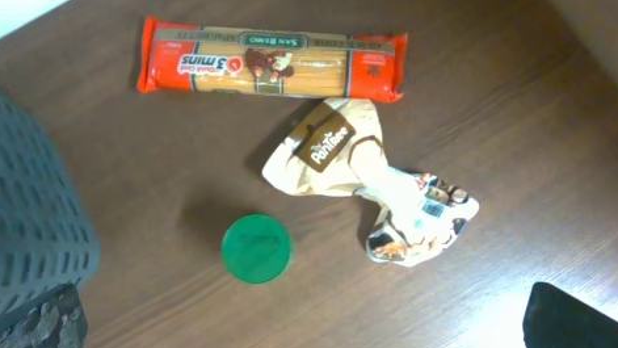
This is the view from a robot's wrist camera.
Looking through the camera, the spot at pixel column 445, row 138 is about fifty-one centimetres away.
The spot at pixel column 382, row 103 is at a depth of fifty-two centimetres.
Along the camera's viewing axis, the spot at pixel column 421, row 92 is fifty-two centimetres out.
The actual distance between the spot at pixel column 402, row 275 and the spot at pixel column 445, row 138 is close to seventeen centimetres.
The straight-line distance between the spot at pixel column 500, row 79 and the spot at pixel column 382, row 103 is fifteen centimetres.
